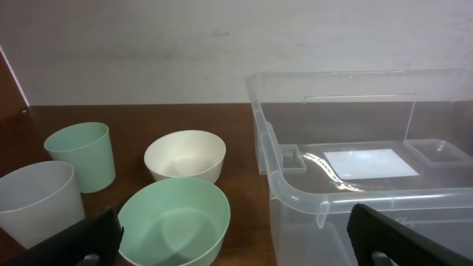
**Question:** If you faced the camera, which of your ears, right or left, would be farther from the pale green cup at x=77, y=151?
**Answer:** left

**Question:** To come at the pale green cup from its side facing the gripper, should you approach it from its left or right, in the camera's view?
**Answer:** right

